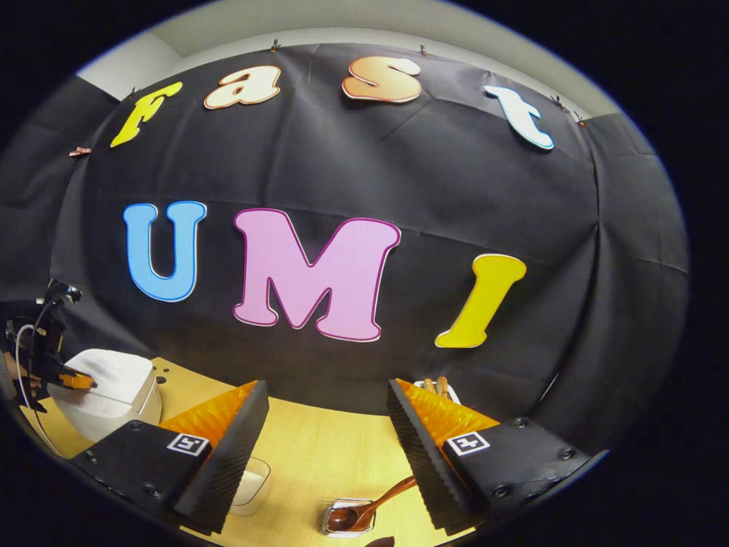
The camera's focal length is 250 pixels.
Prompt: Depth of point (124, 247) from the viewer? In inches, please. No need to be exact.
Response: I'd estimate 18 in.

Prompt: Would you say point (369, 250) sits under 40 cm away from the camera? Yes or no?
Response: No

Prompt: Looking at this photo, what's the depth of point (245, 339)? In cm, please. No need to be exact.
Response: Looks like 56 cm.

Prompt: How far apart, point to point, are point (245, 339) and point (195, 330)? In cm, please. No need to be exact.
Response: About 17 cm apart.

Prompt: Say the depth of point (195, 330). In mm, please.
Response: Looks like 551 mm.

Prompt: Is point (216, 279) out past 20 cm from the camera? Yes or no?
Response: Yes

